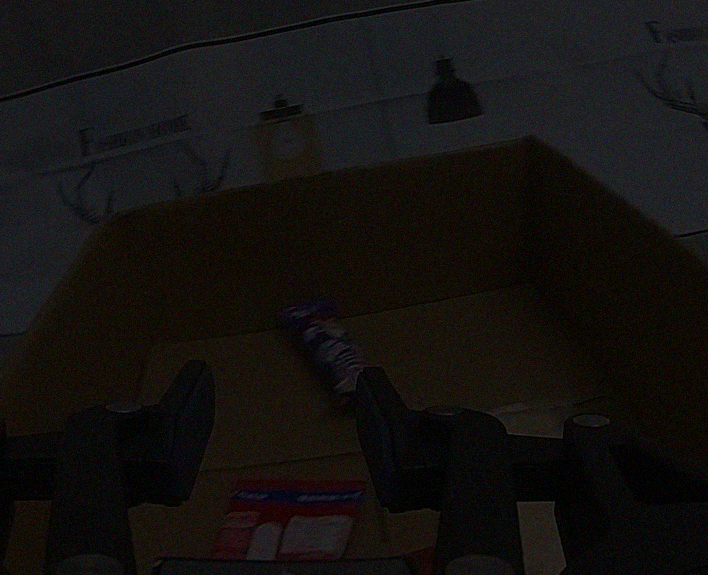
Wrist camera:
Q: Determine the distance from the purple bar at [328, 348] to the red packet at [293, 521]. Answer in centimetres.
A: The purple bar at [328, 348] and the red packet at [293, 521] are 11.4 cm apart.
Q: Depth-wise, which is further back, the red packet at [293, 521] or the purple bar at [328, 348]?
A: Ranking the red packet at [293, 521] and the purple bar at [328, 348] by depth, the farther comes out as the purple bar.
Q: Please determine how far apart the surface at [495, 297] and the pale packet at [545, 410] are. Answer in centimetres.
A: Measured in 3D, the distance from the surface at [495, 297] to the pale packet at [545, 410] is 12.2 cm.
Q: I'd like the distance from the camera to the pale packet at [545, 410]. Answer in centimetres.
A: The z-distance from the camera to the pale packet at [545, 410] is 33.2 cm.
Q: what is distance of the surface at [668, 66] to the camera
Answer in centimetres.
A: In this image, the depth of the surface at [668, 66] is roughly 61.6 cm.
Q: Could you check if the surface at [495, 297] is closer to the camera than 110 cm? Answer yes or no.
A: yes
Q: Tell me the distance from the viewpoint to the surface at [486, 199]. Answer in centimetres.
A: The surface at [486, 199] is at a depth of 41.5 cm.
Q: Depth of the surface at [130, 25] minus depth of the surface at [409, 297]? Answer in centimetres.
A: Seen from the camera, the surface at [130, 25] lies further off than the surface at [409, 297] by about 16.9 cm.
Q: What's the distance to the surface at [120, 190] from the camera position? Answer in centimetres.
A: The z-distance from the camera to the surface at [120, 190] is 64.3 cm.
